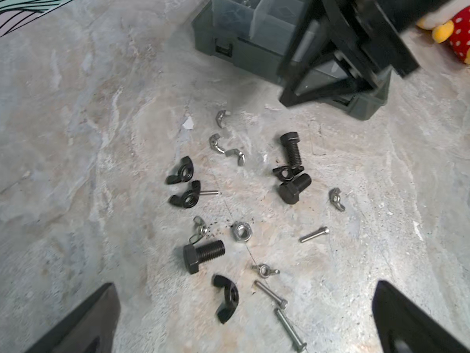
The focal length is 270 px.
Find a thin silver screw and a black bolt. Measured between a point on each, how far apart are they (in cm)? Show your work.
Thin silver screw: pixel (300, 346), depth ≈ 24.7 cm
Black bolt: pixel (208, 251), depth ≈ 27.1 cm
Offset in the image plane ≈ 11.5 cm
Depth offset = 27.1 - 24.7 = 2.4 cm
Total distance = √(offset in the image plane² + depth offset²) = √(11.5² + 2.4²) = 11.7 cm
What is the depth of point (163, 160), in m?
0.330
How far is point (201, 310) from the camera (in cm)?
25.7
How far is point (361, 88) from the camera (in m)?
0.219
